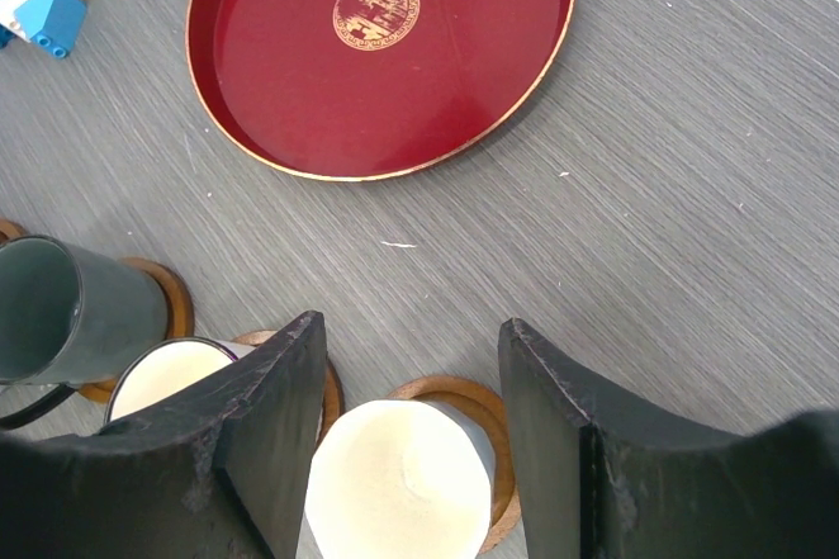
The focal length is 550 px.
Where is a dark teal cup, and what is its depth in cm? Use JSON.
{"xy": [60, 311], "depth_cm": 38.1}
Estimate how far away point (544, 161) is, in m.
0.379
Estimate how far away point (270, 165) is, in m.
0.391
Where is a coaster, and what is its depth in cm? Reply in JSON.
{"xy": [470, 397], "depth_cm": 34.3}
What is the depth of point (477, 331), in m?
0.362
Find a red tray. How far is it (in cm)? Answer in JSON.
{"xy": [370, 52], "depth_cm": 42.2}
